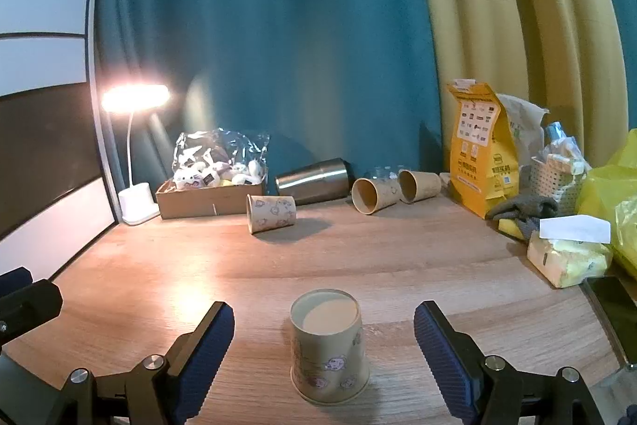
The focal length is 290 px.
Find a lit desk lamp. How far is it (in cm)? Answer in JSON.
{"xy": [135, 202], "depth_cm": 58.7}
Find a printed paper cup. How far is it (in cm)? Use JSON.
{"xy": [329, 348], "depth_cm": 18.8}
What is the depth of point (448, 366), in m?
0.078
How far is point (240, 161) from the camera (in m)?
0.622
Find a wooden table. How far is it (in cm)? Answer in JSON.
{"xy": [375, 248], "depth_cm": 43.6}
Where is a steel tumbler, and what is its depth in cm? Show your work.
Pixel: (313, 188)
Opposite edges: (277, 192), (353, 175)
Span in pixels = sqrt((353 - 277)^2 + (192 - 175)^2) = 78 px
Actual span ≈ 16.5 cm
Distance from the camera = focal length * actual span / span in pixels = 290 * 16.5 / 78 = 61.3 cm
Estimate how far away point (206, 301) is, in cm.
34.0
